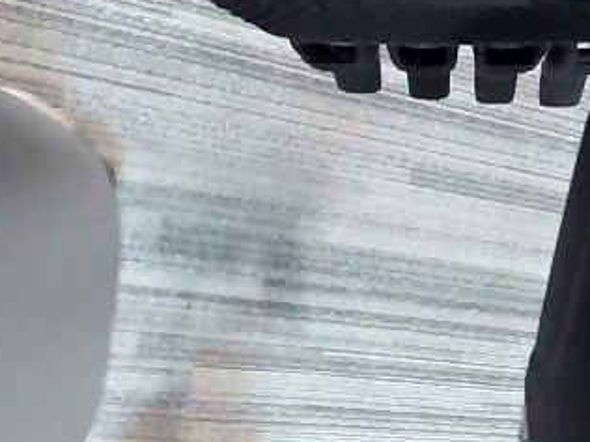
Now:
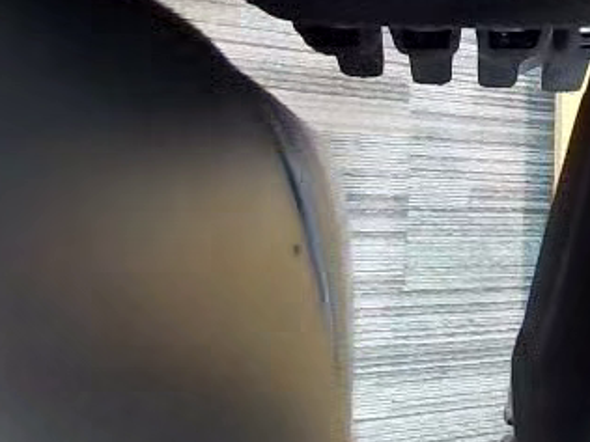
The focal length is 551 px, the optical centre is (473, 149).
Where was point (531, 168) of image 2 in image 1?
out of view
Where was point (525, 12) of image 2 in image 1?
on the gripper
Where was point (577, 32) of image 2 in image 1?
on the gripper
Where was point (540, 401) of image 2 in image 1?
on the gripper
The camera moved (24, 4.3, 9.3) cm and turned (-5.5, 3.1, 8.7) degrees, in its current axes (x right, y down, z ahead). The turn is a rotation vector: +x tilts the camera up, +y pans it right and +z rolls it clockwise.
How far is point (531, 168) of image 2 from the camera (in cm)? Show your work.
In image 1: out of view, so can't triangulate
Depth ≈ 61.8 cm
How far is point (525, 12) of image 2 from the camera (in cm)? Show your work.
In image 1: it moves with the camera, so can't triangulate
Depth ≈ 6.3 cm
